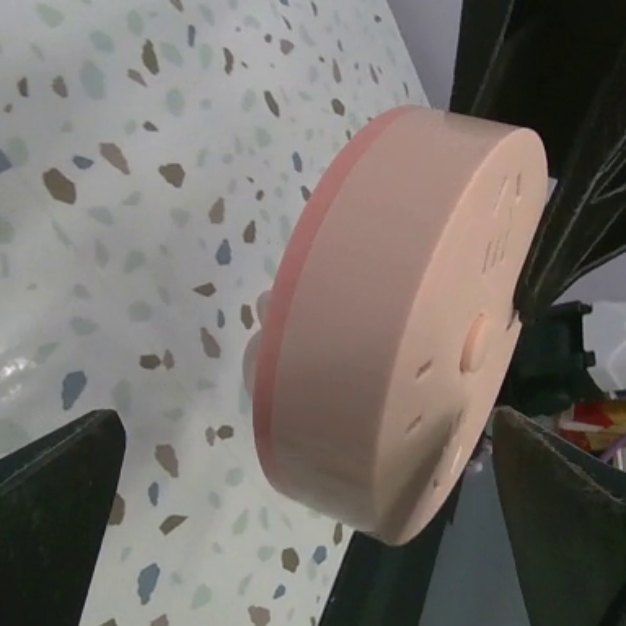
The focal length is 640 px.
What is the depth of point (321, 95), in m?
0.526
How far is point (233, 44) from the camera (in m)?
0.436
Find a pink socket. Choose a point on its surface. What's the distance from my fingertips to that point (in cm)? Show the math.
Where the fingertips would meet: pixel (304, 420), depth ≈ 14.8 cm
Pink socket: pixel (385, 346), depth ≈ 10.8 cm
Forward = object depth − fingertip depth = 10.8 − 14.8 = -4.0 cm
Right of the fingertips ≈ 1.6 cm
Down from the fingertips ≈ -1.9 cm
Distance = √(forward² + right² + down²) = √((-4.0)² + 1.6² + (-1.9)²) = 4.7 cm
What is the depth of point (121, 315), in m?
0.322
